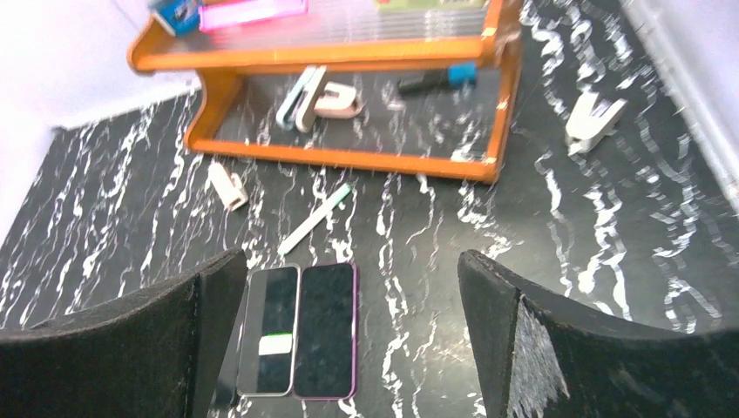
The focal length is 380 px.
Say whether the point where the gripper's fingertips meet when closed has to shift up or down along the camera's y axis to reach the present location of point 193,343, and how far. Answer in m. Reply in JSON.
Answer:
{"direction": "down", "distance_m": 0.019}

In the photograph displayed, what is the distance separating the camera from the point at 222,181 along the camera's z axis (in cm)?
53.5

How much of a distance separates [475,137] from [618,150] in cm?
15.5

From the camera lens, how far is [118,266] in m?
0.58

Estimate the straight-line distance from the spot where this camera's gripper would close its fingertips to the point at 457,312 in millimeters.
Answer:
271

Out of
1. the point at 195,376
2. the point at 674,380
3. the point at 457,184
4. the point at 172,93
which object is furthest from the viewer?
the point at 172,93

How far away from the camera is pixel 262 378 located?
1.372 feet

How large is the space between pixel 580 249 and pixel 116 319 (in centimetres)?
39.9

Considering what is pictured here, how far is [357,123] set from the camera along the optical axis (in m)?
0.55

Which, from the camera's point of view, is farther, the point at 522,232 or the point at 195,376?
the point at 522,232

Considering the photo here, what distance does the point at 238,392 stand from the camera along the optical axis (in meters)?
0.42

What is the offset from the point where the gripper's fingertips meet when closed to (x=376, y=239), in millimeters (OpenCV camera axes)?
(15, 15, 307)

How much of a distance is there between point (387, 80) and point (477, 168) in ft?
0.72

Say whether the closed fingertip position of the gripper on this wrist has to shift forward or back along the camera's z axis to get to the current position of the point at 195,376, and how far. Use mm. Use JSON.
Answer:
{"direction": "back", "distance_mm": 44}

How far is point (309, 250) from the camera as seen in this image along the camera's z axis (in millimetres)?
480

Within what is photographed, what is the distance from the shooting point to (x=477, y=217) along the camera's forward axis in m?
0.43

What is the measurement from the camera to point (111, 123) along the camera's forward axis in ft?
2.57

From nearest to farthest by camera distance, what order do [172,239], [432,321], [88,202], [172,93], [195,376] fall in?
[195,376] → [432,321] → [172,239] → [88,202] → [172,93]

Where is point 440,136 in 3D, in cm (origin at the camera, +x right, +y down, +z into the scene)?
(9.1, -9.9, 49.0)

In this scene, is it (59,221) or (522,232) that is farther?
(59,221)

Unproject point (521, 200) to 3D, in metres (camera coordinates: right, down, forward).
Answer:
(0.169, -0.014, 0.420)

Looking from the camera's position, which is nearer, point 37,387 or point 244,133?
point 37,387

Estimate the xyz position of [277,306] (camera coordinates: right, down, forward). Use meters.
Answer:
(-0.111, 0.113, 0.452)

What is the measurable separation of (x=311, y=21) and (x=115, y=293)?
47.9 centimetres

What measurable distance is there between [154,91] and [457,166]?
0.66 meters

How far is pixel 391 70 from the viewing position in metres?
0.56

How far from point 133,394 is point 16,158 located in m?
1.00
